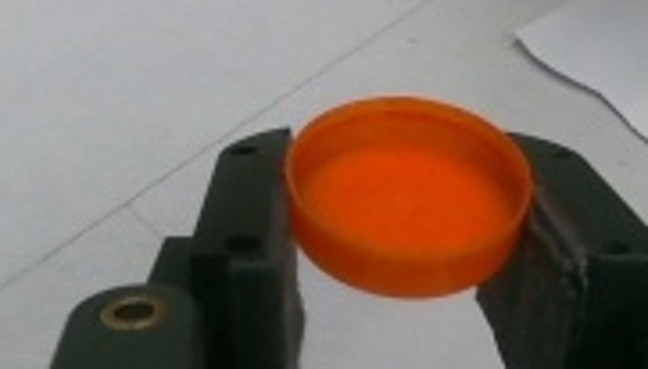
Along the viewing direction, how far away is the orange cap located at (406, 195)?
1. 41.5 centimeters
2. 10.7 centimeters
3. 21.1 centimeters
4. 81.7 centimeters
2. 10.7 centimeters
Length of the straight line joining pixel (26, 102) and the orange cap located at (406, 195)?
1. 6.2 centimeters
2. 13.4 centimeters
2. 13.4 centimeters
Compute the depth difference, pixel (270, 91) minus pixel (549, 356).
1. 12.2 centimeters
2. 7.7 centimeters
1. 12.2 centimeters
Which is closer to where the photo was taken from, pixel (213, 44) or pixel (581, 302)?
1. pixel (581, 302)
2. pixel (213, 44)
1. pixel (581, 302)
